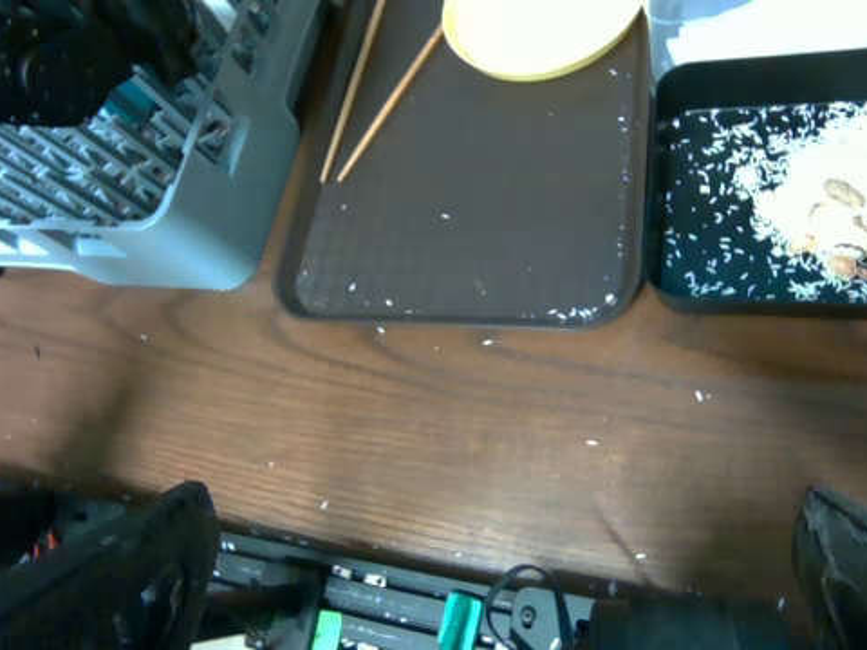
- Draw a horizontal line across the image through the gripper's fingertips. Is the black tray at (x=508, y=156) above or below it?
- above
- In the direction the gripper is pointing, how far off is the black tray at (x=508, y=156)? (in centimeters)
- 42.0 centimeters
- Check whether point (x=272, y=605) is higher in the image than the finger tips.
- no
